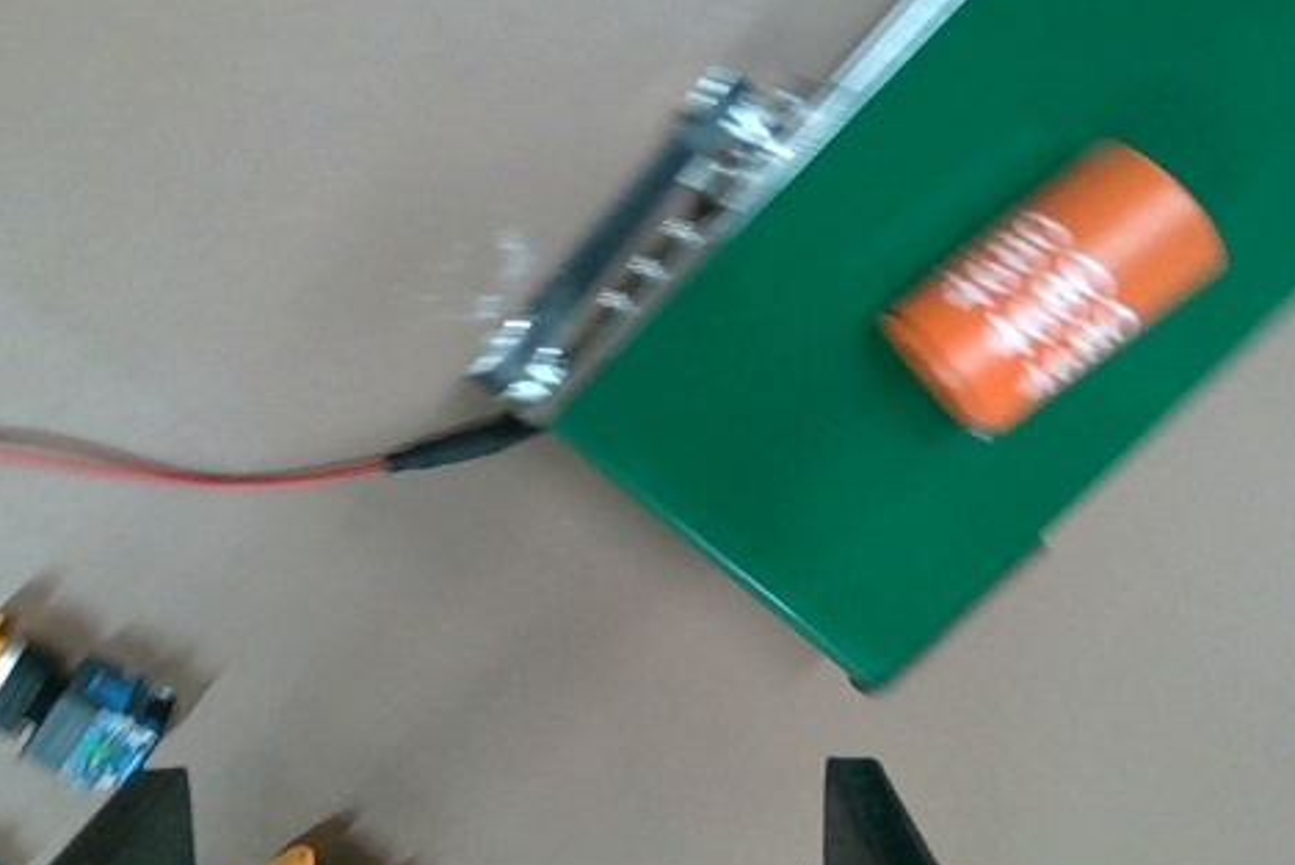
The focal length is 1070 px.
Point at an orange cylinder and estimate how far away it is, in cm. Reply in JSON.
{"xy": [1111, 244], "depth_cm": 29.2}
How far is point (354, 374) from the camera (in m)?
0.39
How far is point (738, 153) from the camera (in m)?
0.34
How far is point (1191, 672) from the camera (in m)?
0.46
